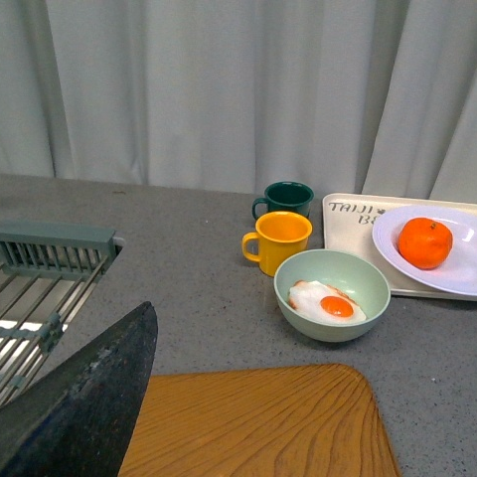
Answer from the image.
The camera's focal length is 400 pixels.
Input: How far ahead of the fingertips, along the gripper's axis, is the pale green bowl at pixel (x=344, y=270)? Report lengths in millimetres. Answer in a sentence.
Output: In the pointing direction, the distance still to close between the jaws and the pale green bowl at pixel (x=344, y=270) is 350 millimetres.
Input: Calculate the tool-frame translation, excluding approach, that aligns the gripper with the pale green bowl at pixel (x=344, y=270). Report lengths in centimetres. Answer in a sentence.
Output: Aligning the claw with the pale green bowl at pixel (x=344, y=270) in gripper coordinates takes 7 centimetres right and 22 centimetres down.
